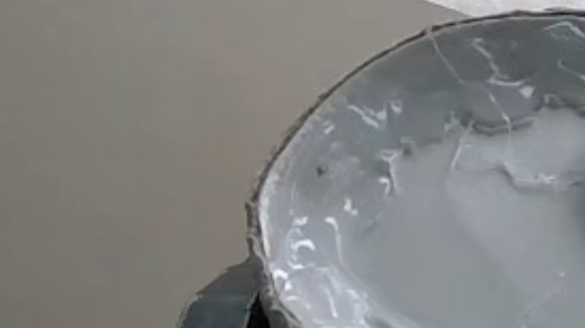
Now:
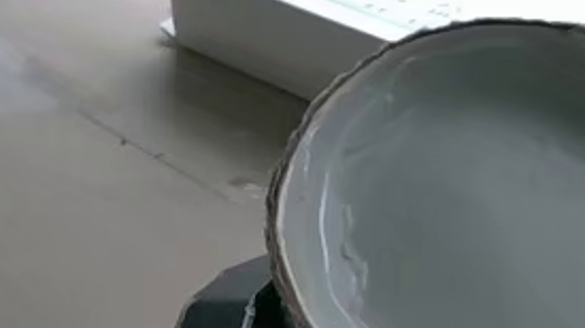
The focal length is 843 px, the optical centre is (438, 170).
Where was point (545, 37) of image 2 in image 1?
moved
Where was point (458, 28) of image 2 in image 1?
moved
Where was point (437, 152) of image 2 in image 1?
moved
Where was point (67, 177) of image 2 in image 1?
out of view
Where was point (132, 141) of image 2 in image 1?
out of view
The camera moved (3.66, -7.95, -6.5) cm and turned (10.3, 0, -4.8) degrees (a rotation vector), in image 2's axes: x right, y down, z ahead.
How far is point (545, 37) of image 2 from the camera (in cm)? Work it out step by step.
Match in image 1: it moved, so can't triangulate
Depth by eye ~ 9.0 cm
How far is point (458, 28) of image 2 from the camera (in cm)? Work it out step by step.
Match in image 1: it moved, so can't triangulate
Depth by eye ~ 9.0 cm
